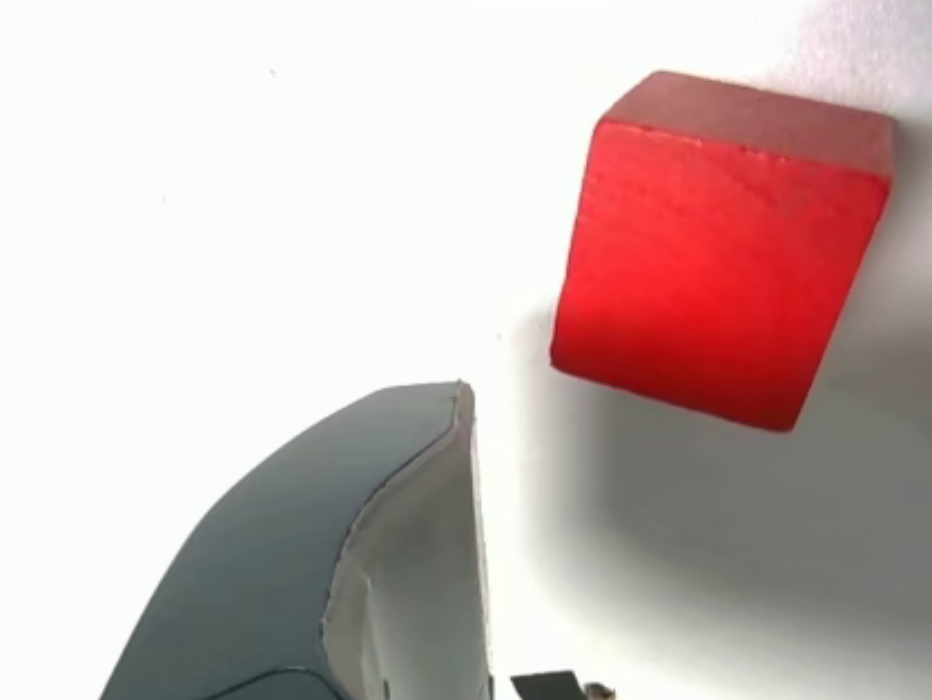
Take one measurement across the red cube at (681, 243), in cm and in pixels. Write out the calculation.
Actual span ≈ 3.9 cm
Edge pixels: (576, 222), (856, 278)
Span in the image = √((856 - 576)² + (278 - 222)²) = 286 px
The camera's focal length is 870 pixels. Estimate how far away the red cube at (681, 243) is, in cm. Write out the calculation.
Distance = focal length × actual span / span in the image = 870 × 3.9 / 286 = 11.9 cm
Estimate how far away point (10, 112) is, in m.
0.204
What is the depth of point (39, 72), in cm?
19.5
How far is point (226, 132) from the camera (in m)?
0.186
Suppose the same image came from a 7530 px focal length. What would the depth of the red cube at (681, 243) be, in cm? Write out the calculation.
Distance = focal length × actual span / span in the image = 7530 × 3.9 / 286 = 102.7 cm
